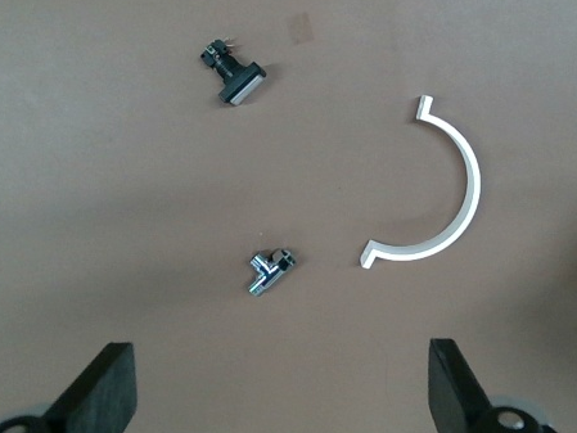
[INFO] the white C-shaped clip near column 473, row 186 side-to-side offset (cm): right by 17.8
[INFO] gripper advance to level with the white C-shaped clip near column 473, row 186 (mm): 370
